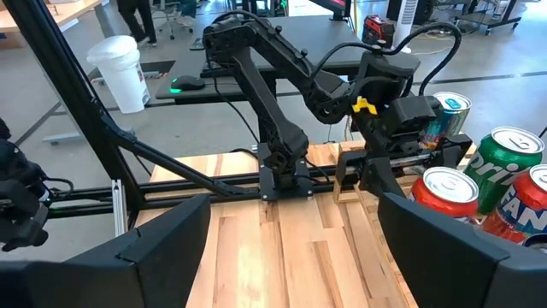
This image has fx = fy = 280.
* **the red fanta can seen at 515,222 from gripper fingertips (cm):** 34.6
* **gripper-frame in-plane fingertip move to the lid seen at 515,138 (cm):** 30.1 right, then 4.6 down
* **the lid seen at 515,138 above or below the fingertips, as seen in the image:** above
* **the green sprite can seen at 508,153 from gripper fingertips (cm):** 36.2
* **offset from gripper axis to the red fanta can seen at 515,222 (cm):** 27.1 right, then 12.7 down
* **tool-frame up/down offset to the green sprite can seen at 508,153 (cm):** 6.0 down
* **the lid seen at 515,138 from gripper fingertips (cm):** 38.8
